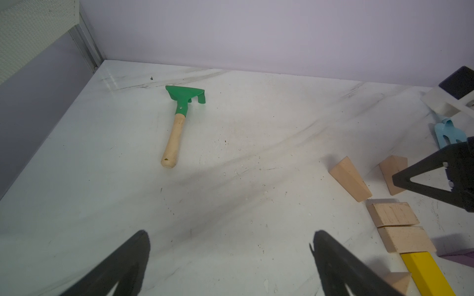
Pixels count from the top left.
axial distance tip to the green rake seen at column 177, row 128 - 0.20 m
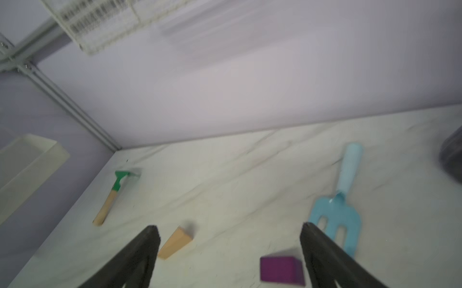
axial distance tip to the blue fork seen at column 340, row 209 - 0.13 m
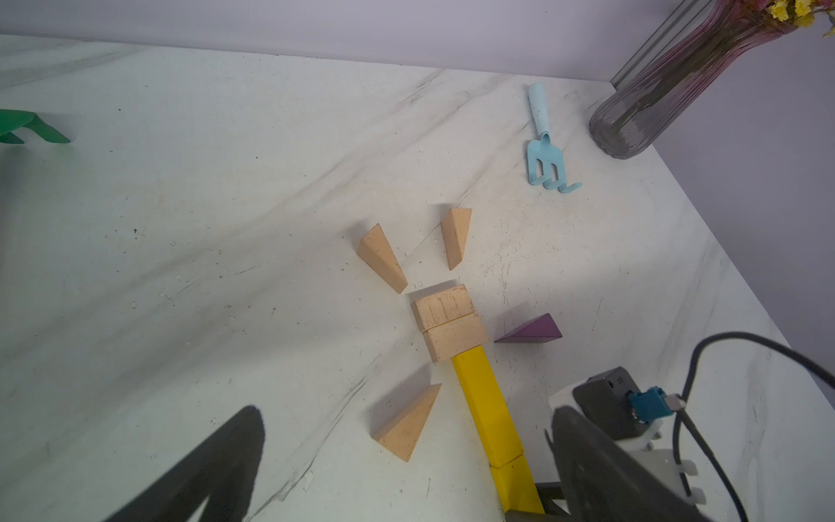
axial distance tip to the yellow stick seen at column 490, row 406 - 0.12 m
